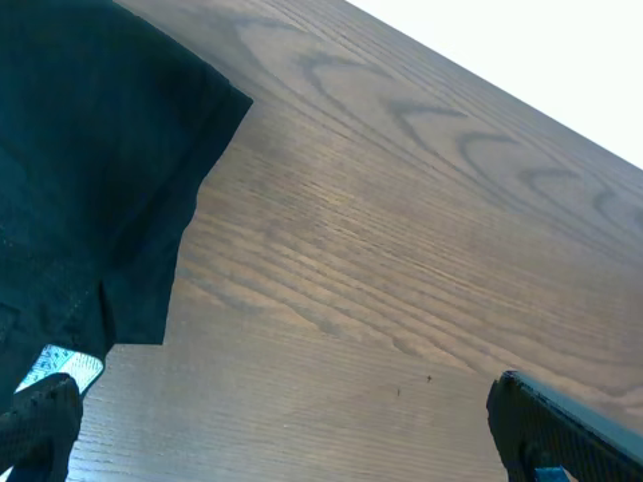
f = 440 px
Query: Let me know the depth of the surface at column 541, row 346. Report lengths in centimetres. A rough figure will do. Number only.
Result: 52
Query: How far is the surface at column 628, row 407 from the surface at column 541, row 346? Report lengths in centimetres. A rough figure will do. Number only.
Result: 17
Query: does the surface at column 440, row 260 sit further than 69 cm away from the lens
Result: No
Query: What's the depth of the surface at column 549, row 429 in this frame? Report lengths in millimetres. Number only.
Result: 78
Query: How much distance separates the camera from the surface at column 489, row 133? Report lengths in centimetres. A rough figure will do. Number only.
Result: 54
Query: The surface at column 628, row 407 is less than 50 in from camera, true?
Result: Yes
